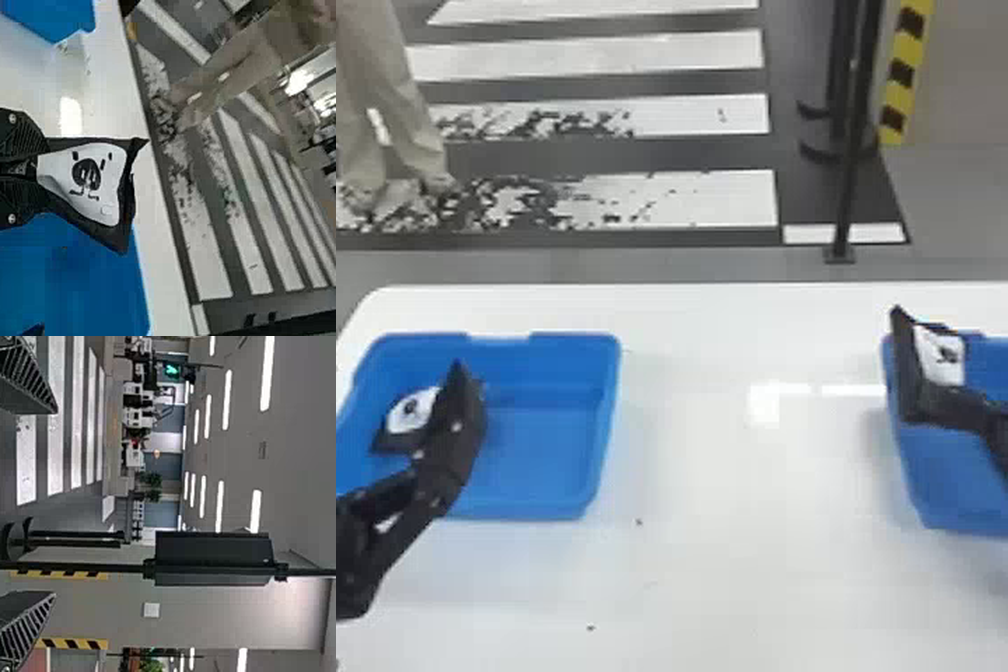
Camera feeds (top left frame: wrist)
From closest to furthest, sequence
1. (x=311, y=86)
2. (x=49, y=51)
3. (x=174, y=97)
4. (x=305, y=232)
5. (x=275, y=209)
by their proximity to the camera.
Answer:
(x=49, y=51)
(x=174, y=97)
(x=275, y=209)
(x=305, y=232)
(x=311, y=86)

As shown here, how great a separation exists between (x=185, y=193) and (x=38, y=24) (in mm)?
1842

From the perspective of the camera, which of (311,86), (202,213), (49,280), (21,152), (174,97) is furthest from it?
(311,86)

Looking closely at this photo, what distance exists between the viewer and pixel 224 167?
3091 mm

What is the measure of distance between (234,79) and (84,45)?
1.82 metres

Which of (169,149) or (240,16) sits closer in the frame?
(169,149)

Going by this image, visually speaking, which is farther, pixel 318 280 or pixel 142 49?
pixel 318 280

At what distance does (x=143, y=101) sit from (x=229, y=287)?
1.50 metres

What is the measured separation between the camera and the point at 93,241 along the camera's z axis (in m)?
0.32

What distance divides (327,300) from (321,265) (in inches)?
23.13

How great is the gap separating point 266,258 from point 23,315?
2837 millimetres

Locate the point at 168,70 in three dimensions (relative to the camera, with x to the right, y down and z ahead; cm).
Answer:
(0.1, -102.1, 319.1)

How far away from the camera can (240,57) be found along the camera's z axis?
219.6 centimetres

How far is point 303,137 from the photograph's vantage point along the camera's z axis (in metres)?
6.38

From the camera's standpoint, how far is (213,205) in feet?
8.18

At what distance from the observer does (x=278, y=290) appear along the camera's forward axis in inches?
104.94

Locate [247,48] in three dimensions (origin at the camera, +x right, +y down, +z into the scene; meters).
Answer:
(0.541, -0.828, 2.138)

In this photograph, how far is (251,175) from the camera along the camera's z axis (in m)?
3.63

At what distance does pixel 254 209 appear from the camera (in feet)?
10.42

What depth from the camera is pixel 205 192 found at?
2.48 meters

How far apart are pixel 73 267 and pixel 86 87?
315mm

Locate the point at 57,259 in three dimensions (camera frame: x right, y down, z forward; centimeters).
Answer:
(-11.6, 9.7, 31.2)
